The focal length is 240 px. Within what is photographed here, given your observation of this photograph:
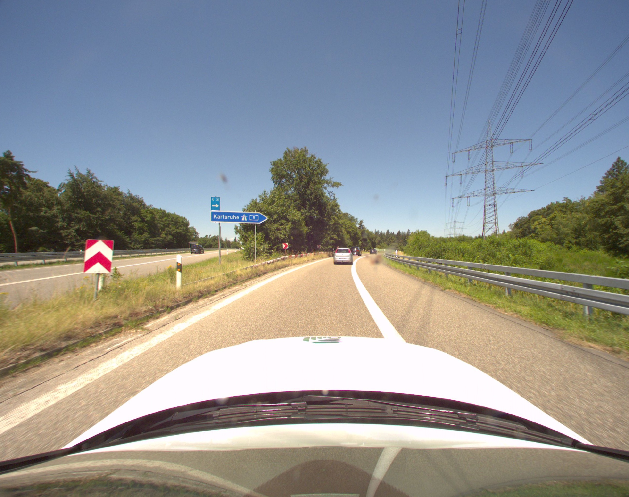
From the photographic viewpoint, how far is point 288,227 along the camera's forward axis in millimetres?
25385

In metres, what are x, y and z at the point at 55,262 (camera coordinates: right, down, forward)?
(-18.69, 1.09, 16.73)

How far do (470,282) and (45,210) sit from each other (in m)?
79.3

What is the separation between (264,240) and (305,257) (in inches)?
164

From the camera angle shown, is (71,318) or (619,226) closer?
(71,318)

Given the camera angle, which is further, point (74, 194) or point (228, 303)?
point (74, 194)

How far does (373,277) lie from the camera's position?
11333 mm

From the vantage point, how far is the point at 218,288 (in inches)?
304

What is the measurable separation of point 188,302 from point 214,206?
1239 centimetres

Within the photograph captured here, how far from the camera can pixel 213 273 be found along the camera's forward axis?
8826 mm

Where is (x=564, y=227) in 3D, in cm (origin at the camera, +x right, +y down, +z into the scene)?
(6414, -510, 6136)

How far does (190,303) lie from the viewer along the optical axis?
5.97 metres

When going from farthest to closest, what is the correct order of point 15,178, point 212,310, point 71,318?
point 15,178, point 212,310, point 71,318

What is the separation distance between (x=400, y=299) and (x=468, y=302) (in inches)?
69.1

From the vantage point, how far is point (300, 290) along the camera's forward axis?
794 centimetres

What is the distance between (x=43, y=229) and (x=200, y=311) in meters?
78.2

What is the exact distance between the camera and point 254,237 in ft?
70.0

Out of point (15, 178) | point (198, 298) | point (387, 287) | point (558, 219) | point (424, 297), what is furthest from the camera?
point (558, 219)

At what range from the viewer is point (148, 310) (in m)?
4.85

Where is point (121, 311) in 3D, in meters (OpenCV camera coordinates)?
(-3.79, 1.22, 4.52)

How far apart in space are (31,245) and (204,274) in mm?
73830

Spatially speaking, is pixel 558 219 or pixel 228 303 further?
pixel 558 219

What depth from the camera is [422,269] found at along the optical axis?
1327 centimetres
